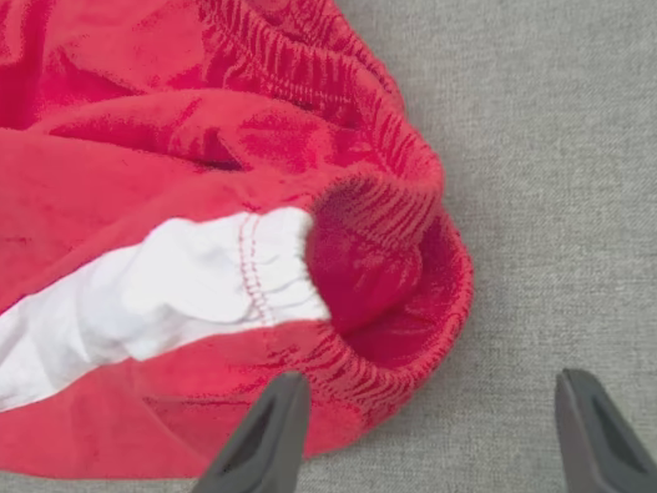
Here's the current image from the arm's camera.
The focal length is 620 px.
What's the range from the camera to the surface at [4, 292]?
Around 223 millimetres.

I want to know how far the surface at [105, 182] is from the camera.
It's roughly 189 millimetres from the lens.

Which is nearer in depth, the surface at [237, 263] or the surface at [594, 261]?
The surface at [237, 263] is nearer.

